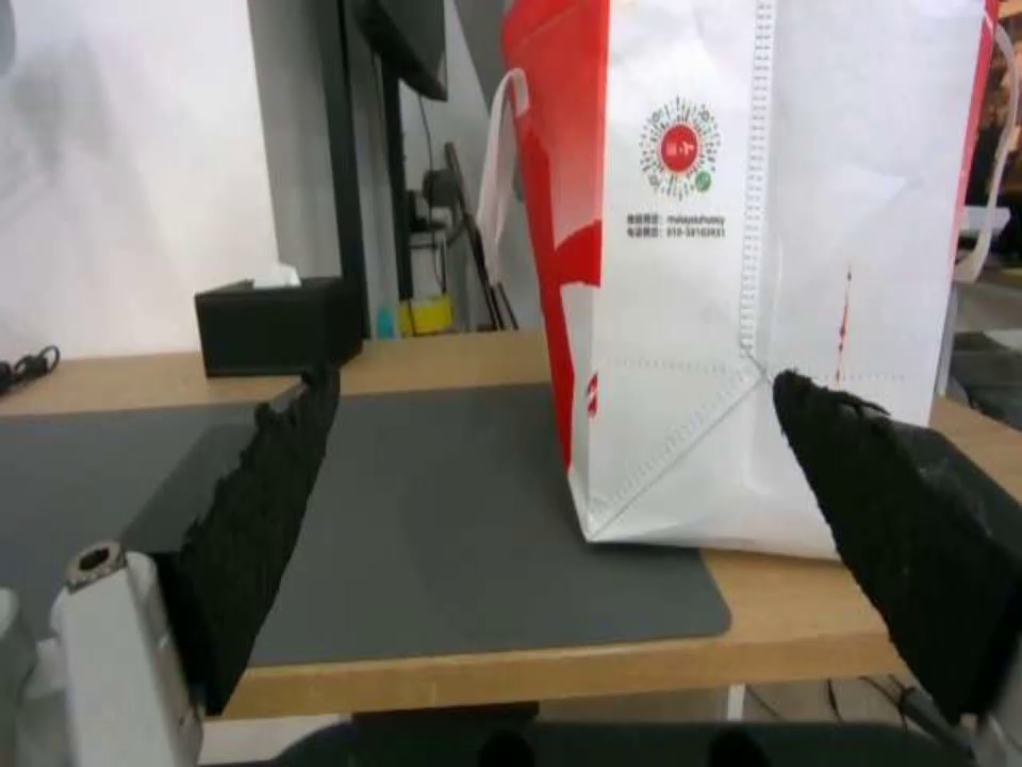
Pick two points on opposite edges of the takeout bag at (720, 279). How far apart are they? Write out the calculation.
Physical span ≈ 25.3 cm
Edges: (538, 279), (953, 279)
Apparent span = 953 − 538 = 415 px
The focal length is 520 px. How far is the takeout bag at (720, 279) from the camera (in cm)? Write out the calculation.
Depth = focal length × physical span / apparent span = 520 × 25.3 / 415 = 31.7 cm
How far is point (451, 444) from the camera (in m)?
0.499
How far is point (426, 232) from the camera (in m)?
2.038
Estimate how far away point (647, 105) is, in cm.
29.8
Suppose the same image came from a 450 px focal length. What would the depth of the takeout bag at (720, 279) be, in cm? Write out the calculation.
Depth = focal length × physical span / apparent span = 450 × 25.3 / 415 = 27.4 cm
